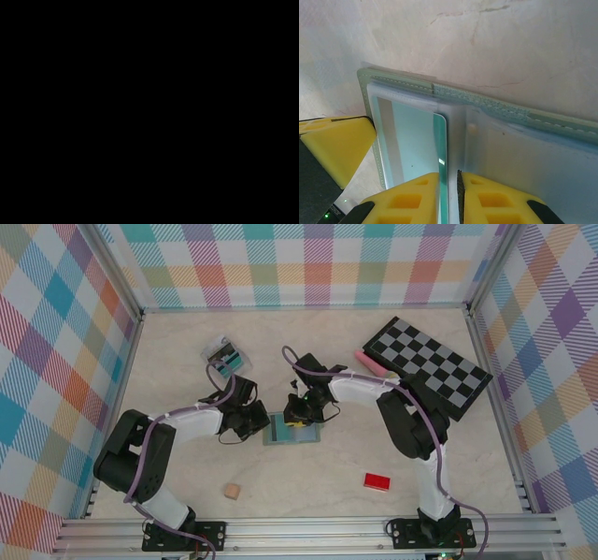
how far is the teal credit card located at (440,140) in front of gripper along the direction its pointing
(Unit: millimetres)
6
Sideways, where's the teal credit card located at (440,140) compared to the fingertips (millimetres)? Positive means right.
-4
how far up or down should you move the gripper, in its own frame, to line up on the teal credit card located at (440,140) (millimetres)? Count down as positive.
-21
